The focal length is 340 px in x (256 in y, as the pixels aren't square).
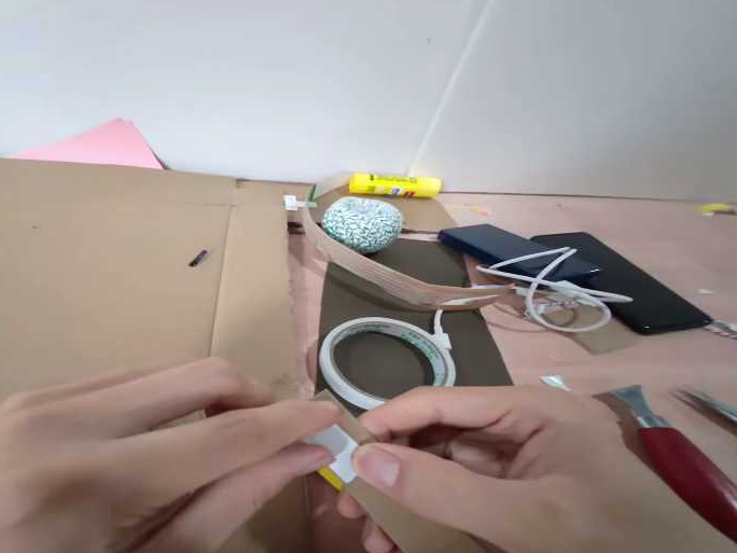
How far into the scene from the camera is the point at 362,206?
0.342m

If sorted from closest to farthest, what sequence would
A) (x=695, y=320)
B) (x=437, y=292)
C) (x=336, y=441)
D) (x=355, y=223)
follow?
(x=336, y=441) < (x=437, y=292) < (x=355, y=223) < (x=695, y=320)

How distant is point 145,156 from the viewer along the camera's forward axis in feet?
1.246

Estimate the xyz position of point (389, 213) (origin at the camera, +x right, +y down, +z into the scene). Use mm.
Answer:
(16, -76, 339)

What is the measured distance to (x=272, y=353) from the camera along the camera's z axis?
0.717 feet

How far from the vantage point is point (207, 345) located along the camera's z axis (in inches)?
8.42

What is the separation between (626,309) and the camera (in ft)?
1.207

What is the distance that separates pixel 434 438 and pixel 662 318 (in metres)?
0.323

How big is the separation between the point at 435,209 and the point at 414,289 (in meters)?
0.233

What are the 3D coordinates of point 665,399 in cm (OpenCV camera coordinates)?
(21.1, 12.2, 29.1)

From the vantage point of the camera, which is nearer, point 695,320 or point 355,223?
point 355,223

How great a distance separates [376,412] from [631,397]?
23.0 cm

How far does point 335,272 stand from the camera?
1.068 feet

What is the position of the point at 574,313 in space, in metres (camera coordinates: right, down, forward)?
(0.178, 0.047, 0.351)

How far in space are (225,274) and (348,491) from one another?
22.3 cm

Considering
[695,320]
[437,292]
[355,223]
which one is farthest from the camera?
[695,320]

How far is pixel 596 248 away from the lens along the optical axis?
445 mm

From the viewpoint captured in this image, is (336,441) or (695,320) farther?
(695,320)

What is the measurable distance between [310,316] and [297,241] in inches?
5.07

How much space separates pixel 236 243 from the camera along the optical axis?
0.310 meters

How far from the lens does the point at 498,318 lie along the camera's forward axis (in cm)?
32.6

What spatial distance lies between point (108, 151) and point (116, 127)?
0.035m

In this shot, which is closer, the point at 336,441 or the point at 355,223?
the point at 336,441
